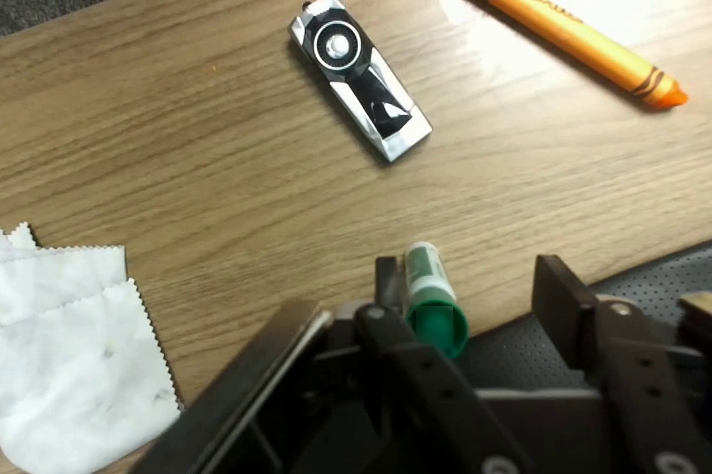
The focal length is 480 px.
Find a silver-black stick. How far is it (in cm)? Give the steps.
Pixel: (360, 79)
Edges: (333, 94), (382, 57)
Size in pixels = √((382 − 333)² + (94 − 57)²) = 61 px
True size ≈ 2.9 cm
Distance = focal length × true size / size in pixels = 480 × 2.9 / 61 = 22.8 cm
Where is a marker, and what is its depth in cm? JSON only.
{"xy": [428, 273], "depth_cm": 18.8}
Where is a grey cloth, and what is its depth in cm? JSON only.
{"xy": [64, 356], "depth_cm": 26.6}
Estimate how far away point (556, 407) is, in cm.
9.4
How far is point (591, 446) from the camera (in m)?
0.084
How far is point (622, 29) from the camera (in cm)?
23.3
